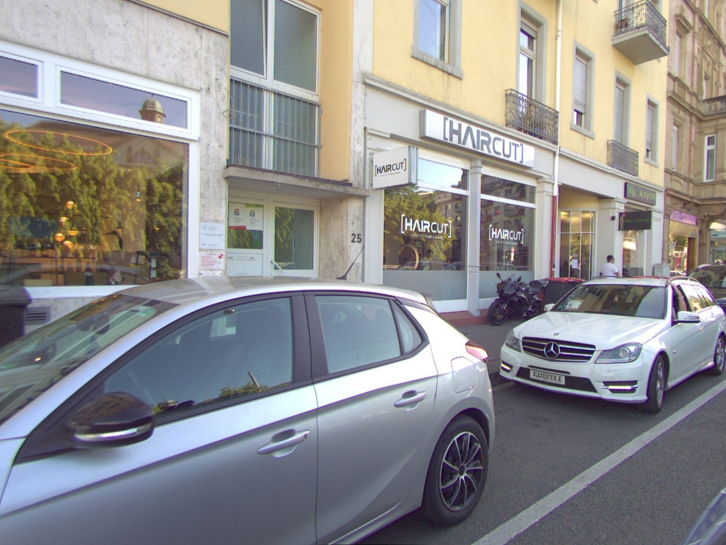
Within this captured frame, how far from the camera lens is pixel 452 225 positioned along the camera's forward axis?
976 cm

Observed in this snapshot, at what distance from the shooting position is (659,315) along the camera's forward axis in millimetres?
5297

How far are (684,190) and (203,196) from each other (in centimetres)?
2033

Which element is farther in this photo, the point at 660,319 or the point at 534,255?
the point at 534,255

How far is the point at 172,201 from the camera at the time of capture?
7.18 meters

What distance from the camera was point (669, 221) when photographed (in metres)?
18.0

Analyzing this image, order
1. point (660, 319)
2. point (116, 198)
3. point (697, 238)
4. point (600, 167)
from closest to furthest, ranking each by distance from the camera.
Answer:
point (660, 319) < point (116, 198) < point (600, 167) < point (697, 238)

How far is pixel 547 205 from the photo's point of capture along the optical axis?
39.0 feet

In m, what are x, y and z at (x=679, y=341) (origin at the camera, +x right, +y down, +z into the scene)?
(3.67, 0.77, 5.16)

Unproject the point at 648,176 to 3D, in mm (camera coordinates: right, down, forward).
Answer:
(10626, -3442, 16501)

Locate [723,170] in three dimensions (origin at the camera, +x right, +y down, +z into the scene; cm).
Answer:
(1651, -446, 2019)

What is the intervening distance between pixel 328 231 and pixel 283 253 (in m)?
1.65

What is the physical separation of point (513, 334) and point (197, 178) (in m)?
4.63

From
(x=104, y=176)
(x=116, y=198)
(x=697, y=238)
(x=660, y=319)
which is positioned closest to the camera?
(x=660, y=319)

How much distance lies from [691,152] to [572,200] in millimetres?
9193

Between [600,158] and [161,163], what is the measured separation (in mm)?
12546

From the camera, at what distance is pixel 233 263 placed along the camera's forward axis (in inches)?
288

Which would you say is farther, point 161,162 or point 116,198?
point 116,198

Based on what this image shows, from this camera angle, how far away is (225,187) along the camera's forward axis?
7.18 m

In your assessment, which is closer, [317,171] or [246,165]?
[246,165]

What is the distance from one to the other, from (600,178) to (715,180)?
11.0m

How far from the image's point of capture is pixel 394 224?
50.4 feet

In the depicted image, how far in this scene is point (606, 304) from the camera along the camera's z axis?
6.63m
